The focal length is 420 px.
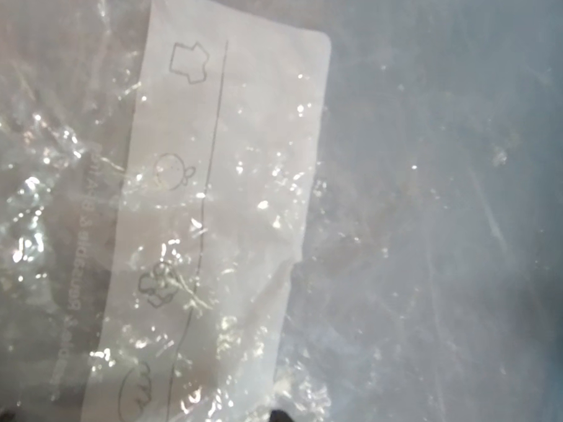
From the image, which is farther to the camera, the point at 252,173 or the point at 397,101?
the point at 397,101

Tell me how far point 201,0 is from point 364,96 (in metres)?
0.06

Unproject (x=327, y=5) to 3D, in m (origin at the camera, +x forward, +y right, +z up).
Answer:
(0.124, 0.011, 0.053)

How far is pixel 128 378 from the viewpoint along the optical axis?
98mm

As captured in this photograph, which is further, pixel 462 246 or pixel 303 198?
pixel 462 246

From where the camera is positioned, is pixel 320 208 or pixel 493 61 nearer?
pixel 320 208

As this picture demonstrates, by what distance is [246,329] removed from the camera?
116mm

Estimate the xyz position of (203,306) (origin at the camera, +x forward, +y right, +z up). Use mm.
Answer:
(108, -21, -23)

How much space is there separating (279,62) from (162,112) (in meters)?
0.04

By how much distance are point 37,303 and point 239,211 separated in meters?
0.06

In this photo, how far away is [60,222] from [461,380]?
0.467ft

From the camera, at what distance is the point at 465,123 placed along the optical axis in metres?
0.16

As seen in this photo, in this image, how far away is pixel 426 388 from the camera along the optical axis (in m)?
0.16

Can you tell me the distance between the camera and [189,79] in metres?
0.10

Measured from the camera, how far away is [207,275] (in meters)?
0.11

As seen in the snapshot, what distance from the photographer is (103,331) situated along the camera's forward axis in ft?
0.30

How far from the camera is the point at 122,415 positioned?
0.10 metres

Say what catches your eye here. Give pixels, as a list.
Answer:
- clear zip-top bag (399, 220)
